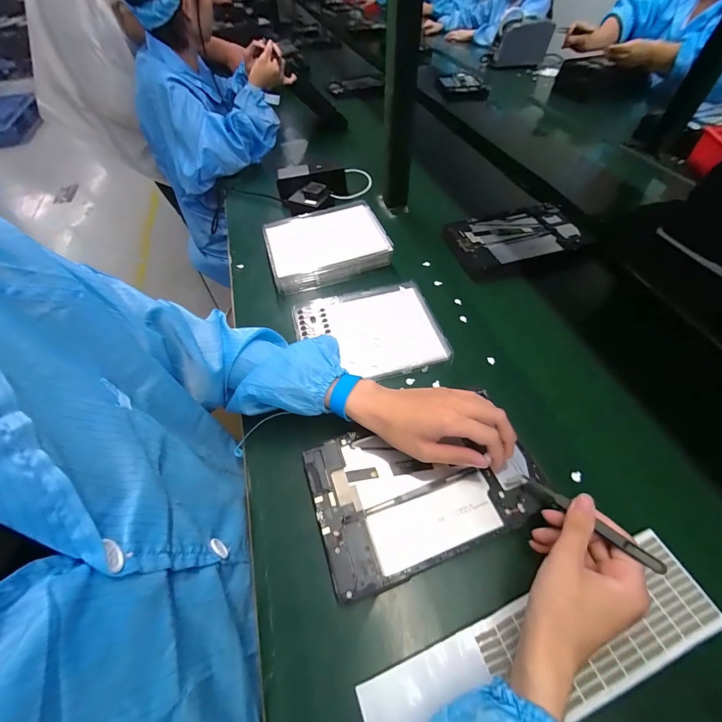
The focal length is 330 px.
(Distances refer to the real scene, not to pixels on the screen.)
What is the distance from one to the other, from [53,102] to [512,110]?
5.059 feet

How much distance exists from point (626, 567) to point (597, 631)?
5.9cm

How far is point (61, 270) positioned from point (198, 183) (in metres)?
0.715

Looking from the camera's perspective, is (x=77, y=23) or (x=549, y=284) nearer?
(x=549, y=284)

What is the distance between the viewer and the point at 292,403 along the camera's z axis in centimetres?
36.6

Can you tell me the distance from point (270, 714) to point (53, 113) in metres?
1.646

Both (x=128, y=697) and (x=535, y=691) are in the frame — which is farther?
(x=535, y=691)

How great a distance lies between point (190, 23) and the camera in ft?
2.461

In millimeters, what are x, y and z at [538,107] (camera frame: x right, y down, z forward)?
(621, -890, 1125)

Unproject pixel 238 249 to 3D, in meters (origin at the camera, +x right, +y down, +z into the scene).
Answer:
(-0.249, -0.228, 0.656)

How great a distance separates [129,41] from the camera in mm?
962

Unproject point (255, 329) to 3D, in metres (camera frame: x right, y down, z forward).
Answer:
(-0.133, -0.041, 0.409)

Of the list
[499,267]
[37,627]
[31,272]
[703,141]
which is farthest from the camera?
[703,141]

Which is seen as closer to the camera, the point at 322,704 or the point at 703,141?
the point at 322,704

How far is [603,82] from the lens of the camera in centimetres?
105.1

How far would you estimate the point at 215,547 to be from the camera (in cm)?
28.8

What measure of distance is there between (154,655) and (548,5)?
2.329m

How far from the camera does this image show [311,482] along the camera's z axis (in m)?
0.363

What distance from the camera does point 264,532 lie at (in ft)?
1.201

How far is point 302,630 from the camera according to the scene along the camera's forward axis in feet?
1.040

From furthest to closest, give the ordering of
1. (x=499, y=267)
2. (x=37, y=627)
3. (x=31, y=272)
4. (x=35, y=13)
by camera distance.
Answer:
(x=35, y=13) → (x=499, y=267) → (x=31, y=272) → (x=37, y=627)

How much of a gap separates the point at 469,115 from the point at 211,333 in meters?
1.346

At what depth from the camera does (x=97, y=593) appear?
17.1 cm
